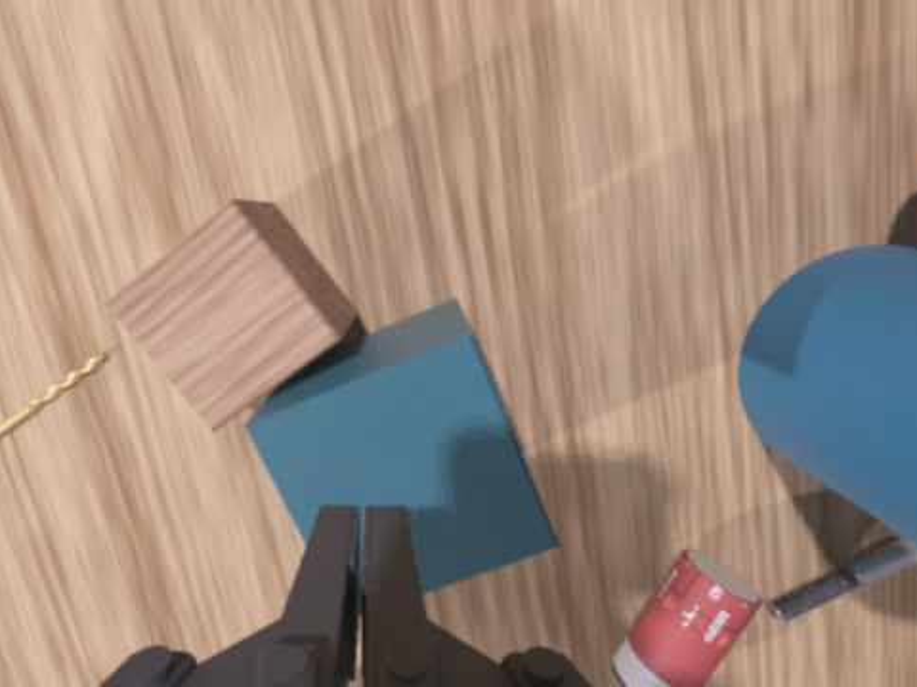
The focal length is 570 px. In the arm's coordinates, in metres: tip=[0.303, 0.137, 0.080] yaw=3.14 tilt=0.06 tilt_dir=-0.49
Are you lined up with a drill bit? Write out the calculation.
Drill bit: pixel (37, 403)
Where the gripper would land: (376, 473)
Gap right in the picture ≈ -0.122 m
Gap up in the picture ≈ -0.004 m
Picture right, in the arm's axes = (cos(yaw), sin(yaw)) = (cos(3.14), sin(3.14)) = (-1.000, 0.002)
Picture up, in the arm's axes = (-sin(yaw), cos(yaw)) = (-0.002, -1.000)
Move = gap right × picture right + gap up × picture up = -0.122 × (-1.000, 0.002) + (-0.004) × (-0.002, -1.000) = (0.122, 0.004) m
Goal = tip + move = (0.303, 0.137) + (0.122, 0.004) = (0.425, 0.141) m
Length of the move = √(0.122² + 0.004²) = 0.122 m
Lined up (within 0.02 m)? 0.122 ≥ 0.02, so no
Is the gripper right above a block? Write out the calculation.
Block: pixel (407, 447)
Where the gripper would land: (376, 473)
Gap right in the picture ≈ 0.007 m
Gap up in the picture ≈ 0.007 m
Picture right, in the arm's axes = (cos(yaw), sin(yaw)) = (cos(3.14), sin(3.14)) = (-1.000, 0.002)
Picture up, in the arm's axes = (-sin(yaw), cos(yaw)) = (-0.002, -1.000)
Move = gap right × picture right + gap up × picture up = 0.007 × (-1.000, 0.002) + 0.007 × (-0.002, -1.000) = (-0.007, -0.007) m
Goal = tip + move = (0.303, 0.137) + (-0.007, -0.007) = (0.296, 0.130) m
Length of the move = √((-0.007)² + (-0.007)²) = 0.010 m
Lined up (within 0.02 m)? 0.010 < 0.02, so yes
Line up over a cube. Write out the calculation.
Cube: pixel (234, 310)
Where the gripper would land: (376, 473)
Gap right in the picture ≈ -0.038 m
Gap up in the picture ≈ 0.037 m
Picture right, in the arm's axes = (cos(yaw), sin(yaw)) = (cos(3.14), sin(3.14)) = (-1.000, 0.002)
Picture up, in the arm's axes = (-sin(yaw), cos(yaw)) = (-0.002, -1.000)
Move = gap right × picture right + gap up × picture up = -0.038 × (-1.000, 0.002) + 0.037 × (-0.002, -1.000) = (0.038, -0.037) m
Goal = tip + move = (0.303, 0.137) + (0.038, -0.037) = (0.341, 0.100) m
Length of the move = √(0.038² + (-0.037)²) = 0.053 m
Lined up already (within 0.02 m)? 0.053 ≥ 0.02, so no
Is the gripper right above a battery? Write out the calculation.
Battery: pixel (686, 624)
Where the gripper would land: (376, 473)
Gap right in the picture ≈ 0.098 m
Gap up in the picture ≈ -0.067 m
Picture right, in the arm's axes = (cos(yaw), sin(yaw)) = (cos(3.14), sin(3.14)) = (-1.000, 0.002)
Picture up, in the arm's axes = (-sin(yaw), cos(yaw)) = (-0.002, -1.000)
Move = gap right × picture right + gap up × picture up = 0.098 × (-1.000, 0.002) + (-0.067) × (-0.002, -1.000) = (-0.098, 0.067) m
Goal = tip + move = (0.303, 0.137) + (-0.098, 0.067) = (0.205, 0.204) m
Length of the move = √((-0.098)² + 0.067²) = 0.119 m
Lined up (within 0.02 m)? 0.119 ≥ 0.02, so no
